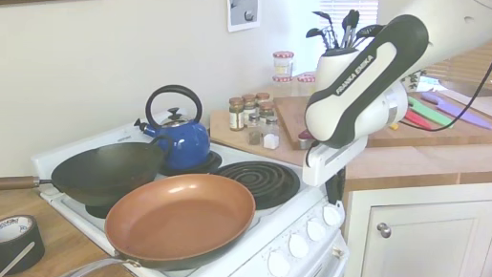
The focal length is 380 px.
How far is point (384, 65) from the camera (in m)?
0.490
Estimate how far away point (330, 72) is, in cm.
67.6
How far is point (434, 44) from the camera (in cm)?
44.9
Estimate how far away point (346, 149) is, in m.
0.783
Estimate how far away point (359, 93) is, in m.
0.533
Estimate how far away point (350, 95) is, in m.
0.547
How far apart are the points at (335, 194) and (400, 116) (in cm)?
25.4
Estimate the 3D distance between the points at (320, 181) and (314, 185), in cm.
1.6
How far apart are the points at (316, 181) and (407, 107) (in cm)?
21.1
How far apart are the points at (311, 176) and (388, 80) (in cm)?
28.3
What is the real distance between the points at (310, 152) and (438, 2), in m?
0.342
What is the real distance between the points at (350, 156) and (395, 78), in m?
0.332
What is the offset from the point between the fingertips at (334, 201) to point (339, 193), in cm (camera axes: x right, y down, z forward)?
0.4, -2.0, -1.8
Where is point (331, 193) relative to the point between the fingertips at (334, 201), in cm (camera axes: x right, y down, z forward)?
-1.3, -2.0, -2.1
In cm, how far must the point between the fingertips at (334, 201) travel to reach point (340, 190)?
3.4
